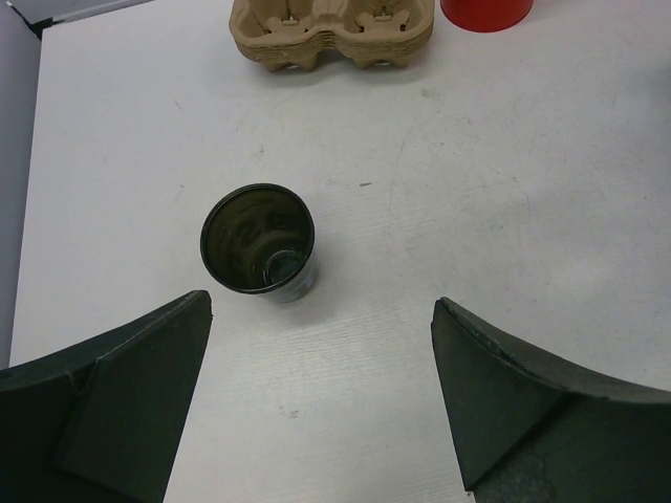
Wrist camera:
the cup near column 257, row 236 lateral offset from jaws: Left by 2.7 inches.
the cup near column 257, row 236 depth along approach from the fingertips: 6.8 inches.
